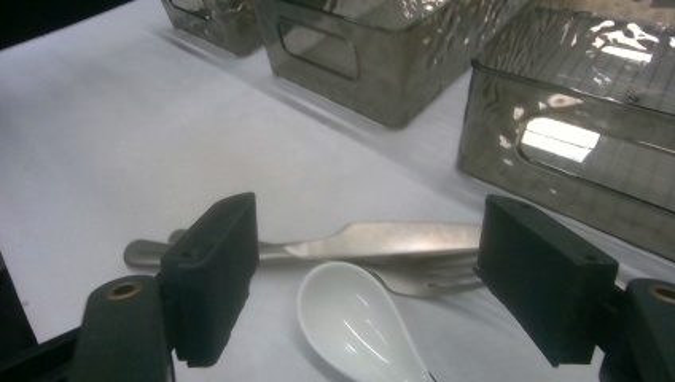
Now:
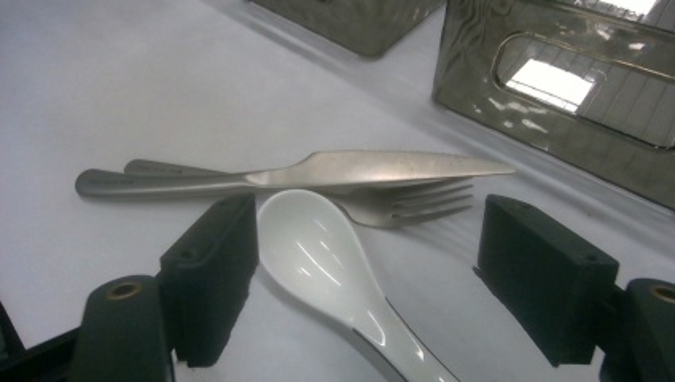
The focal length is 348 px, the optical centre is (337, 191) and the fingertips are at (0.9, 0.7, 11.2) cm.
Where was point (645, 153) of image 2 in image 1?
[673, 221]
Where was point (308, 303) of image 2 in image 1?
[353, 379]
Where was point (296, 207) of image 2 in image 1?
[337, 280]
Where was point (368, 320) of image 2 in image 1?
out of view
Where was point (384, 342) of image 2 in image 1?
out of view
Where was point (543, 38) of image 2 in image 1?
[562, 119]
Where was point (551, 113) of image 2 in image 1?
[573, 183]
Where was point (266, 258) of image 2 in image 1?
[310, 332]
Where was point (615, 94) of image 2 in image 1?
[634, 168]
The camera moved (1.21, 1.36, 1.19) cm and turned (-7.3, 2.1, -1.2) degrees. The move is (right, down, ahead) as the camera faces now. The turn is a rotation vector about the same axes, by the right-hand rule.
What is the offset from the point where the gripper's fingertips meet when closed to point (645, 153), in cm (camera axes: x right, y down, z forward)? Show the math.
Same point in image 1: (673, 221)
Lens distortion: small
Without the rotation = (673, 221) rotated by (7.3, -2.1, 1.2) degrees = (648, 183)
Parallax in y = 183 - 153 = 30 px
Pixels from centre = 183 - 191 = -8 px
Depth = (focal length · move down - pixels from centre · move ahead) / parallax = (348 · 1.36 - (-8) · 1.19) / 30 = (473.28 - (-9.52)) / 30 = 482.8 / 30 = 16.1 cm
Right of the camera ≈ 14.5 cm
Down from the camera ≈ -1.8 cm
Offset = (right, down, depth) - fingertips = (14.5, -1.8, 16.1) - (0.9, 0.7, 11.2) = (13.6, -2.5, 4.9) cm
If I closed now, would that point be between the fingertips? no
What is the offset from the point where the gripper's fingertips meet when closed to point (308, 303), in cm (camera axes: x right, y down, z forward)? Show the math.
Same point in image 1: (353, 379)
Lens distortion: small
Without the rotation = (353, 379) rotated by (7.3, -2.1, 1.2) degrees = (336, 325)
Parallax in x = 336 - 308 = 28 px
Pixels from centre = 336 - 337 = -1 px
Depth = (focal length · move right - pixels from centre · move ahead) / parallax = (348 · 1.21 - (-1) · 1.19) / 28 = (421.08 - (-1.19)) / 28 = 422.27 / 28 = 15.1 cm
Right of the camera = (x - centre x) · depth / focal length = (308 - 337) · 15.1 / 348 = -1.3 cm
Down from the camera = (y - centre y) · depth / focal length = (303 - 191) · 15.1 / 348 = 4.9 cm
Offset = (right, down, depth) - fingertips = (-1.3, 4.9, 15.1) - (0.9, 0.7, 11.2) = (-2.2, 4.2, 3.9) cm
If I closed now, would that point be between the fingertips? no
